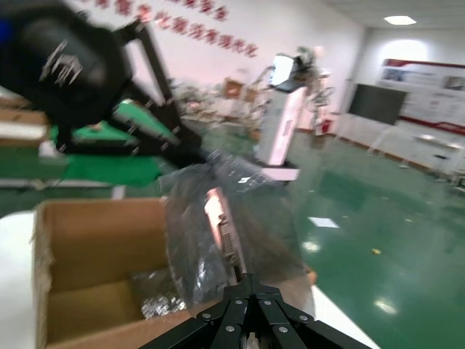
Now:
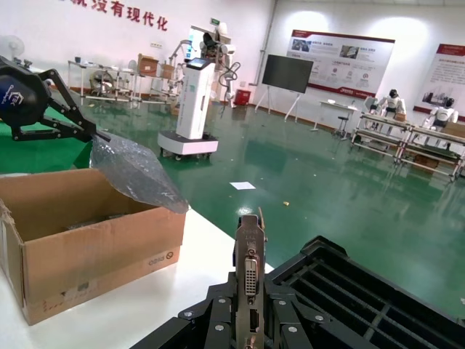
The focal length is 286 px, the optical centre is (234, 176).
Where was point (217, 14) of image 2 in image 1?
[306, 42]
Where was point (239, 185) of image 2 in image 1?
[319, 222]
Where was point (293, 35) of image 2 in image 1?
[387, 64]
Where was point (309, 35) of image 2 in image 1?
[406, 64]
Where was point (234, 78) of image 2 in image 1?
[325, 103]
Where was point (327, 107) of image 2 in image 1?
[421, 143]
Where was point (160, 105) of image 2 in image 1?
[239, 128]
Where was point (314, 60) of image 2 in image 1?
[408, 91]
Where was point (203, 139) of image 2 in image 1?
[283, 166]
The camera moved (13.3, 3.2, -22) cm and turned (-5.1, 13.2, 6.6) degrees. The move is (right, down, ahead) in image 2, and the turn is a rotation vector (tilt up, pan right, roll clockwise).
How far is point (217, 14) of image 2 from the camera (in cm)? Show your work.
Same point in image 1: (306, 42)
Lens distortion: small
Without the rotation = (306, 42) rotated by (5.1, -13.2, -6.6) degrees = (223, 10)
Shift in x = 223 - 217 = 6 px, too small to triangulate
Depth by eye ≈ 676.7 cm
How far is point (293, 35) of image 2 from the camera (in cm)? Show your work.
Same point in image 1: (387, 64)
Lens distortion: small
Without the rotation = (387, 64) rotated by (5.1, -13.2, -6.6) degrees = (301, 32)
Shift in x = 301 - 293 = 8 px, too small to triangulate
Depth by eye ≈ 715.6 cm
